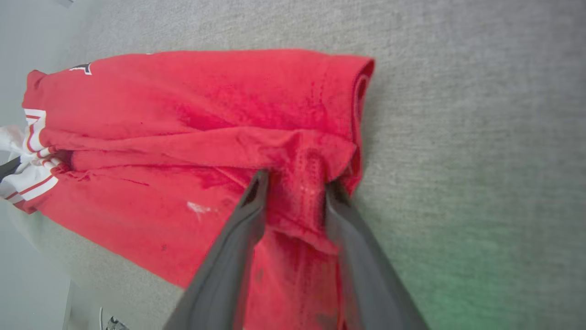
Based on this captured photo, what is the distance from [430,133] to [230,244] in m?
0.082

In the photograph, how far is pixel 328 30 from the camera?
0.107m

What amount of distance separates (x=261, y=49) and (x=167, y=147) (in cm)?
8.1

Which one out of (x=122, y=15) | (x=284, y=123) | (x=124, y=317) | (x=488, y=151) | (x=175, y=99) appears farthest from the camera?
(x=122, y=15)

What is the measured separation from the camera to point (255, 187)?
9.8cm

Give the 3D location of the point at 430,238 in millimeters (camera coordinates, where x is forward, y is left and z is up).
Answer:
(81, -51, -28)

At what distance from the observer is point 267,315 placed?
0.109 m

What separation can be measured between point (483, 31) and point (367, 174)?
69 mm

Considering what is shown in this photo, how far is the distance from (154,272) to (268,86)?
0.490ft

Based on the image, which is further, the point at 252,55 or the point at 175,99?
the point at 175,99

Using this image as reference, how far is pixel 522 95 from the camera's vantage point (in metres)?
0.073

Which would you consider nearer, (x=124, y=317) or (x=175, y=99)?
(x=175, y=99)

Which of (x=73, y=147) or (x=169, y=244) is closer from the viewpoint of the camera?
(x=169, y=244)

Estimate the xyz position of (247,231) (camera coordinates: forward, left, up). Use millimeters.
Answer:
(77, 15, -24)

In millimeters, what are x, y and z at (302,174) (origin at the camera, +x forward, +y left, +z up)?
(96, -4, -6)

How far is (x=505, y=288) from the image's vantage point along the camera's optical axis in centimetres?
7.1

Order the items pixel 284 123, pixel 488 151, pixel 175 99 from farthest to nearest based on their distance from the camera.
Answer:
pixel 175 99, pixel 284 123, pixel 488 151

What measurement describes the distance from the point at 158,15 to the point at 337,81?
0.184 metres

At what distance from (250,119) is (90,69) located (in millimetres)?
190

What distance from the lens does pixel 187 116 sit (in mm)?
139

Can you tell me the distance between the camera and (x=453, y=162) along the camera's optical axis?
8.0cm

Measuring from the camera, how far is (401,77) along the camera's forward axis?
0.091 meters

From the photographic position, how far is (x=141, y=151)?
154 millimetres
